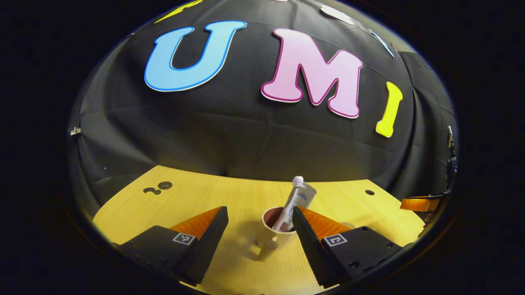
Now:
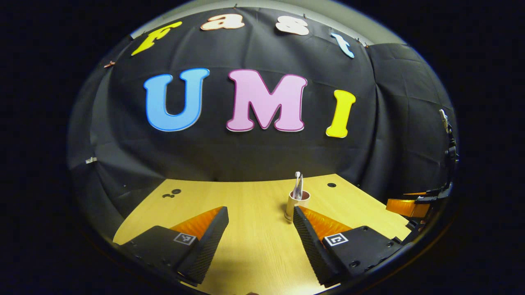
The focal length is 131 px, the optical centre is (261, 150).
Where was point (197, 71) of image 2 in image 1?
[230, 23]
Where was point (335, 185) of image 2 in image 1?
[373, 193]
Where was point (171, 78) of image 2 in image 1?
[192, 29]
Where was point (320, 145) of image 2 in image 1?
[366, 143]
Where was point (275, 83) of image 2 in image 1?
[331, 54]
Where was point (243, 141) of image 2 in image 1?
[279, 119]
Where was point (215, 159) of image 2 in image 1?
[232, 142]
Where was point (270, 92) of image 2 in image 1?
[326, 61]
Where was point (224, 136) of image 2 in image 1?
[254, 106]
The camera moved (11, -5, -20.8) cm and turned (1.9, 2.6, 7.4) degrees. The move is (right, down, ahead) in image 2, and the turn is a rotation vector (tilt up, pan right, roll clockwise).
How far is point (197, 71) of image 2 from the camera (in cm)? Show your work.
In image 1: (230, 23)
Lens distortion: too large to triangulate
Estimated depth ≈ 42.2 cm
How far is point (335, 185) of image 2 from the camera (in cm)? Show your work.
In image 1: (373, 193)
Lens distortion: too large to triangulate
Estimated depth ≈ 63.5 cm
